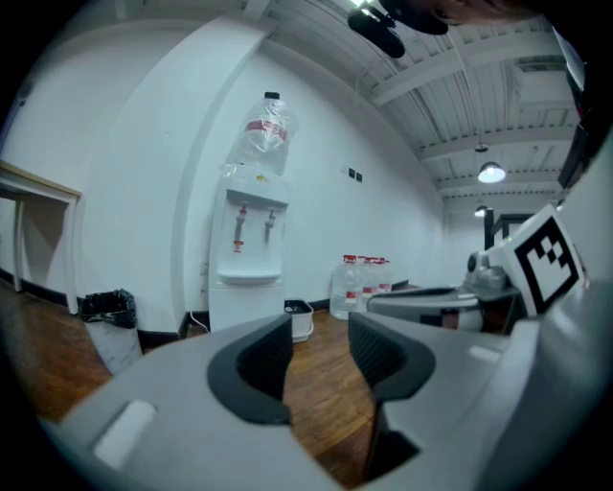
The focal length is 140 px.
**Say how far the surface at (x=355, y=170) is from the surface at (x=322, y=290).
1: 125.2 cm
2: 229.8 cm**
1

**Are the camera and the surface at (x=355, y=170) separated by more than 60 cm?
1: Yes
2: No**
1

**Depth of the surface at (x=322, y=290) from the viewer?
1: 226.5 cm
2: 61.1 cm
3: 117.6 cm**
3

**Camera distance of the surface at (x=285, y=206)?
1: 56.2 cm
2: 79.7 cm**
1

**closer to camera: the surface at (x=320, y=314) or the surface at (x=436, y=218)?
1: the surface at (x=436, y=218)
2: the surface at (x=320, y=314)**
2

